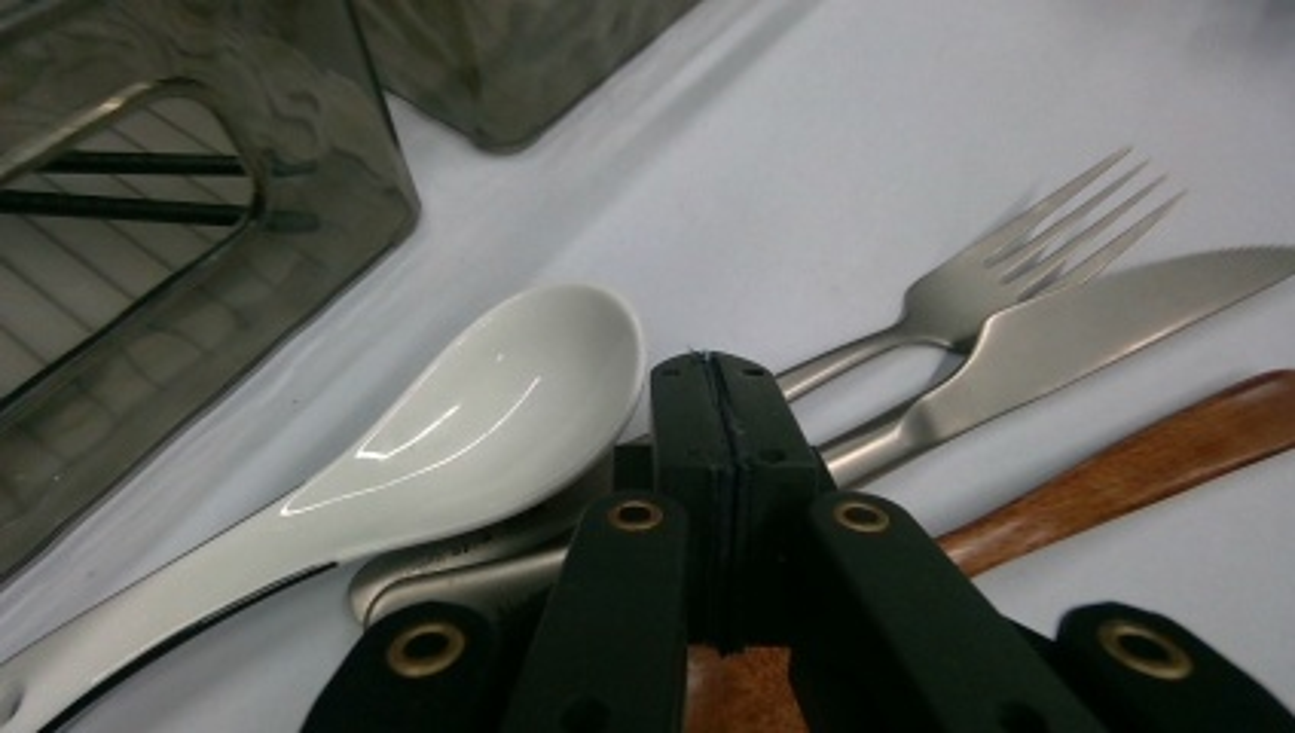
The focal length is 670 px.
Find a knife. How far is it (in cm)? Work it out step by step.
Location: (1058, 337)
Endpoints: (1033, 300), (1071, 380)
Apparent size = √((1071 - 1033)² + (380 - 300)²) = 89 px
True size ≈ 1.9 cm
Depth = focal length × true size / apparent size = 670 × 1.9 / 89 = 14.3 cm
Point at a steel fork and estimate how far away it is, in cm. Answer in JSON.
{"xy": [1006, 270], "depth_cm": 16.2}
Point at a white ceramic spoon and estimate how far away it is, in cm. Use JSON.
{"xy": [511, 416], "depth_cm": 13.0}
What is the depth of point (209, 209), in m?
0.160
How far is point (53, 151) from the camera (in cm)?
9.0
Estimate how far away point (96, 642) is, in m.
0.104
